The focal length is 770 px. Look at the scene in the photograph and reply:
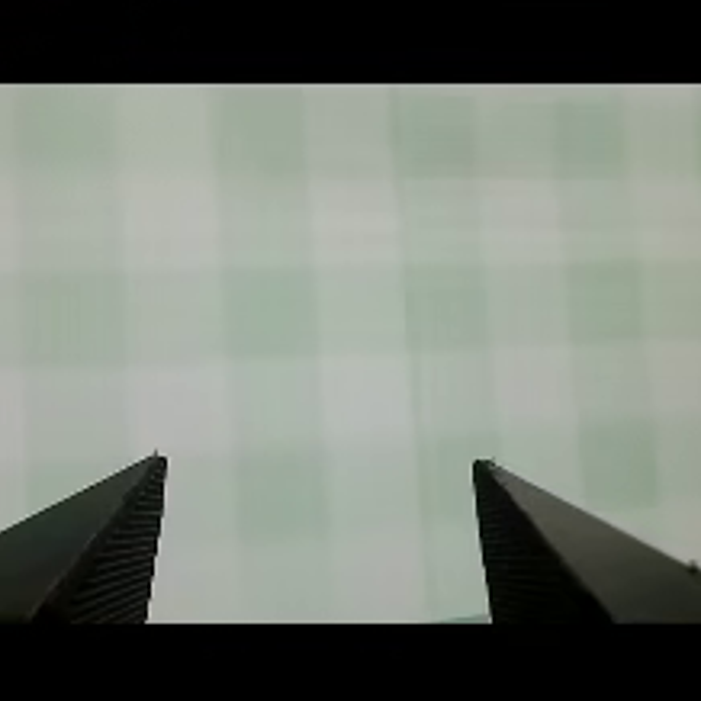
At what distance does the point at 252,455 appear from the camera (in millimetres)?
320

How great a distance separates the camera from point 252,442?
1.050 feet

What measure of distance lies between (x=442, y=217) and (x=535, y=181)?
5.1 cm

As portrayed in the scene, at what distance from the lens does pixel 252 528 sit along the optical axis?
1.036ft

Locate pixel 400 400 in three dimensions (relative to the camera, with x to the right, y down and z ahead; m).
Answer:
(0.022, 0.022, 0.339)

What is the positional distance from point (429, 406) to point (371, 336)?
0.133ft

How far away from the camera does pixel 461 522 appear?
340 millimetres

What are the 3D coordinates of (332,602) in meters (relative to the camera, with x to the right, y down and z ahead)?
(-0.007, 0.106, 0.321)

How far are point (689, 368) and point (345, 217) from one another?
0.603ft

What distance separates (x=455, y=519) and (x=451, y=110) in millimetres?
186

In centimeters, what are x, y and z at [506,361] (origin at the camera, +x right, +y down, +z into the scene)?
(7.1, 0.5, 35.5)

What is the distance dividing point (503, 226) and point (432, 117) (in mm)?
60

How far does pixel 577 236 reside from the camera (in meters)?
0.371

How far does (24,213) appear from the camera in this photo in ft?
1.007

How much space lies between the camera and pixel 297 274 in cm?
33.4

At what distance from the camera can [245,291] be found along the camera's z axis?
32.7 cm

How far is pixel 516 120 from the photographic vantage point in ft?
1.209

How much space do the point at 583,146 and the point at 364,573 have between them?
22.6cm
